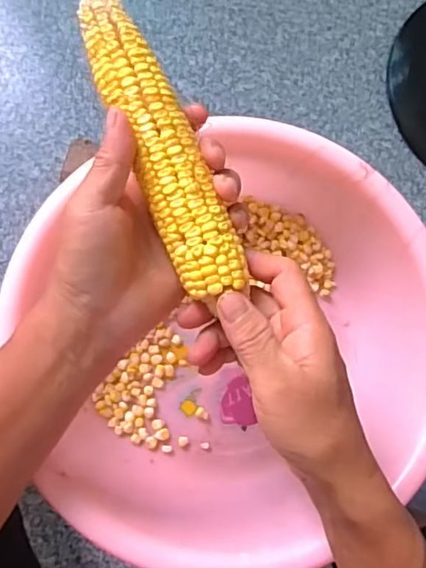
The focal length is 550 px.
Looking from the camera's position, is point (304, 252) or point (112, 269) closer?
point (112, 269)

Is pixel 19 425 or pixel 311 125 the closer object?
pixel 19 425

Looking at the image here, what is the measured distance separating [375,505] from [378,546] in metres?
0.023

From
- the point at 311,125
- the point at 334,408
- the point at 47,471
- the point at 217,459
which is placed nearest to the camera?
the point at 334,408

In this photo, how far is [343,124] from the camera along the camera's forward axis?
92.3 cm

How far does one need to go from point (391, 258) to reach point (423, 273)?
1.23 inches

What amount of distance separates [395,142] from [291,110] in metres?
0.184

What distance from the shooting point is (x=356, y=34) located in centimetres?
94.7

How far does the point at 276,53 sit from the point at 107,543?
81.9cm

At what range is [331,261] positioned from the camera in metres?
0.488

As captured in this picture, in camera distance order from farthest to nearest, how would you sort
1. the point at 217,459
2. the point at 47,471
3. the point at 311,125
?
the point at 311,125 > the point at 217,459 > the point at 47,471

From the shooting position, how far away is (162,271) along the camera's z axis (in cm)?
34.5

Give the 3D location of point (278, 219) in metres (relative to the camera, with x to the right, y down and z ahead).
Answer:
(0.057, -0.056, 0.482)

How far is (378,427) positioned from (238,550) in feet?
0.472

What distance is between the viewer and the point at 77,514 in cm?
35.2

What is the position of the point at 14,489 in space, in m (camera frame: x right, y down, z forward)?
(-0.117, 0.121, 0.327)

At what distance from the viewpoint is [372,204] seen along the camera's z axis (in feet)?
1.368

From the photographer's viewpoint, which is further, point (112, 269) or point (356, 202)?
point (356, 202)

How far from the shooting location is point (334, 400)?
0.977 feet

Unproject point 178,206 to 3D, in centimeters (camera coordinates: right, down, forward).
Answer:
(-1.9, -4.5, 31.8)

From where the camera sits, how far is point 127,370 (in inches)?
18.57

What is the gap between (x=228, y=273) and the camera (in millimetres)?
321

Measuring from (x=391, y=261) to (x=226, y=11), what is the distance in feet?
2.210
